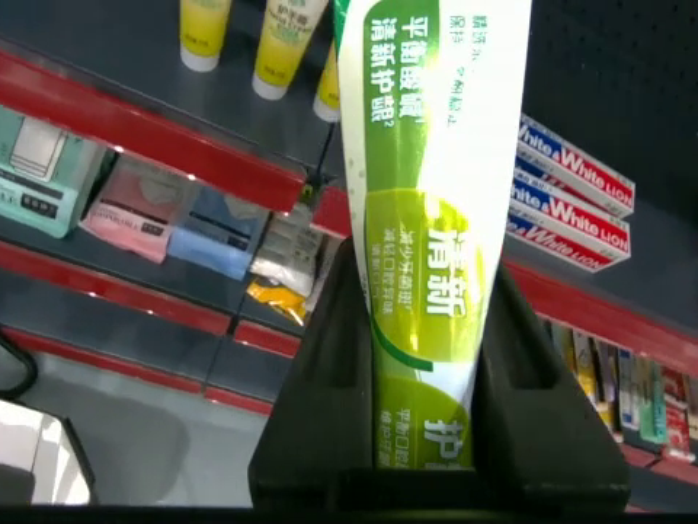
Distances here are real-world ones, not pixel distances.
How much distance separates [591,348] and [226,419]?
844 millimetres

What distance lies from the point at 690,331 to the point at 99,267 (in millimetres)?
752

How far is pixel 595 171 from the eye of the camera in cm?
43.5

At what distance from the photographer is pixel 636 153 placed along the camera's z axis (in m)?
0.56

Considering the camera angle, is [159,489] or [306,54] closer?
[306,54]

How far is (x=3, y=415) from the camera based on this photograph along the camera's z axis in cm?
84.1

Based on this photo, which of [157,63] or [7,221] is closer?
[157,63]

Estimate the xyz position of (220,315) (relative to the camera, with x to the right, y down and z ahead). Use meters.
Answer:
(-0.201, 0.083, 0.747)

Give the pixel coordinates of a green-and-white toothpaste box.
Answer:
[428, 160]

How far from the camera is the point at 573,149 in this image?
0.44 m

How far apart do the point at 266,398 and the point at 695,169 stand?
36.67 inches

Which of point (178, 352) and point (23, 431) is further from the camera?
point (178, 352)

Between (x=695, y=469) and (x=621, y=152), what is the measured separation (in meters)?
0.80

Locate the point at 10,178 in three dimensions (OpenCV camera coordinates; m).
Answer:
(-0.453, -0.112, 0.658)

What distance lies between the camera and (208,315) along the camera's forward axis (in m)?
0.75

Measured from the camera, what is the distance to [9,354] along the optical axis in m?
1.05

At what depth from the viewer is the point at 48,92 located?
0.34 meters

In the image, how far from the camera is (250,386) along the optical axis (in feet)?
3.64
